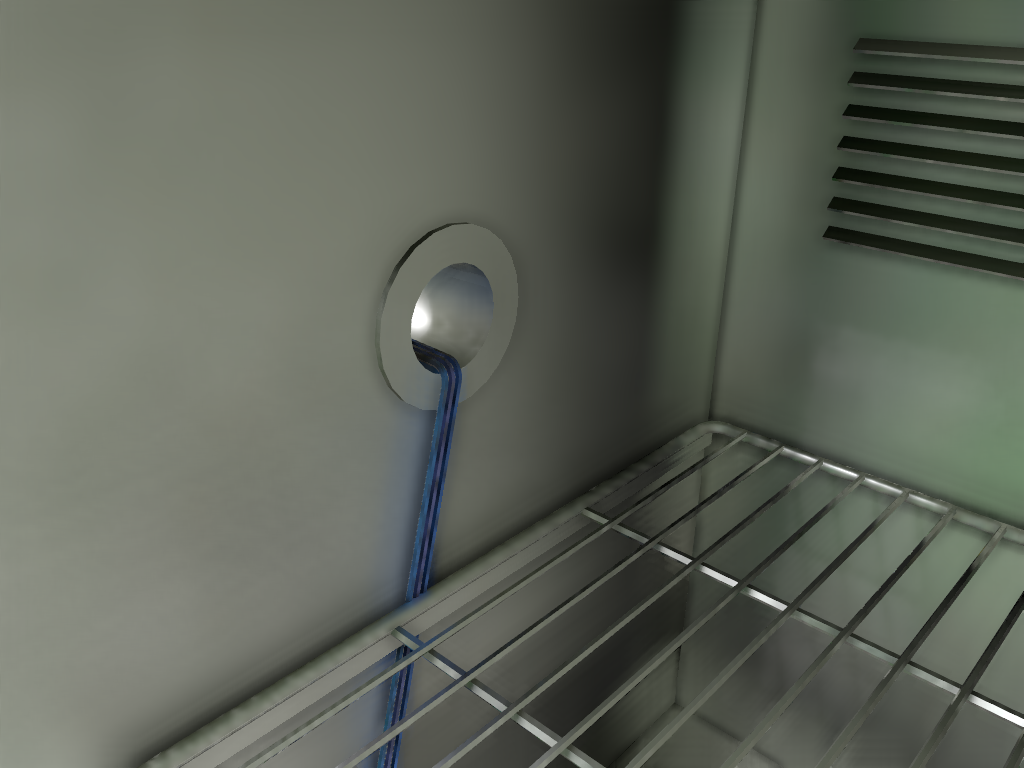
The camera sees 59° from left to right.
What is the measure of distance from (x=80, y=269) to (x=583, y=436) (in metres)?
0.283

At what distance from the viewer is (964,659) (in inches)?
20.37

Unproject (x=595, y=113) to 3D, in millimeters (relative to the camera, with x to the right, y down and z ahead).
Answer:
(38, -123, 410)

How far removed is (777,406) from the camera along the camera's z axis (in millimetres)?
551

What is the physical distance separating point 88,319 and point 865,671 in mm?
499

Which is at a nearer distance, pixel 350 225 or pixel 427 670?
pixel 350 225

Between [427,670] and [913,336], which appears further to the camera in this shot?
[913,336]

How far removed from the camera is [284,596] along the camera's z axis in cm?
35.5

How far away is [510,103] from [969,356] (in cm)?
27.4

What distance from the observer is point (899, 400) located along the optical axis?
19.58 inches

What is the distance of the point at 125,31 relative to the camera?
24.8 centimetres

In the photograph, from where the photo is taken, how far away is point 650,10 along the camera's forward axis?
0.418 metres

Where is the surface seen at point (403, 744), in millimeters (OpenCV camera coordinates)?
(-53, 177, 444)

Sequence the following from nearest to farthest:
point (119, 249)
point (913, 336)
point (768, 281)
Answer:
point (119, 249), point (913, 336), point (768, 281)

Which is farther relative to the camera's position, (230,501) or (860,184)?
(860,184)

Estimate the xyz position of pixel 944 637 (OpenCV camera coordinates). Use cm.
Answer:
(24.9, 14.6, 52.2)

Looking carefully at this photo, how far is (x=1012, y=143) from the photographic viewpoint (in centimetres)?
42.3

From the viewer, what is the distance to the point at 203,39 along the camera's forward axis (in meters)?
0.265

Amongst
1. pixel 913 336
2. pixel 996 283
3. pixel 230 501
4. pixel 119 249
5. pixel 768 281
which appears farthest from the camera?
pixel 768 281

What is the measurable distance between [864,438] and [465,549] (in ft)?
0.801

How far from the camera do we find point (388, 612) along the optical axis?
405 mm

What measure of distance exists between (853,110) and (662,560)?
30.1cm

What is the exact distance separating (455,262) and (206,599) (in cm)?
15.9
